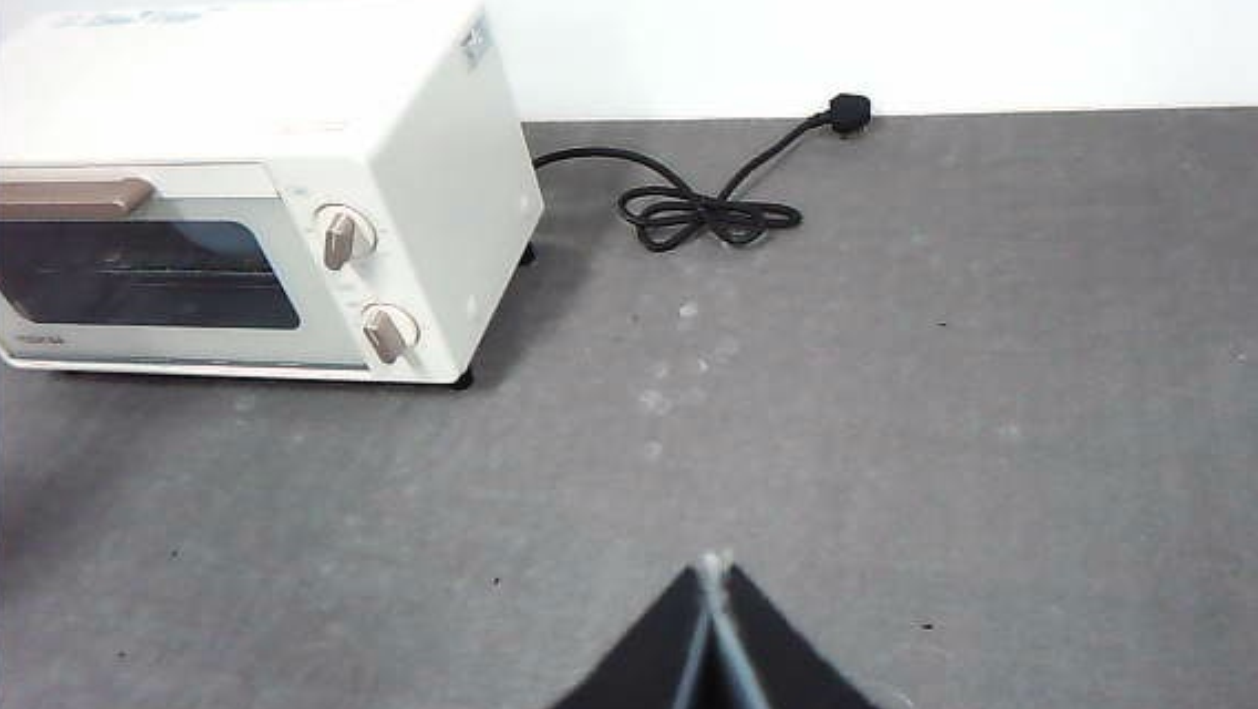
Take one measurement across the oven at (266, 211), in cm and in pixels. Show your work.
Real size ~ 25.6 cm
Edges: (266, 5), (266, 377)
Size in pixels = 377 - 5 = 372 px
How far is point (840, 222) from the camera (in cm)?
79.0
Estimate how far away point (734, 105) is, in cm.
91.2
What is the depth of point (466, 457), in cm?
65.3
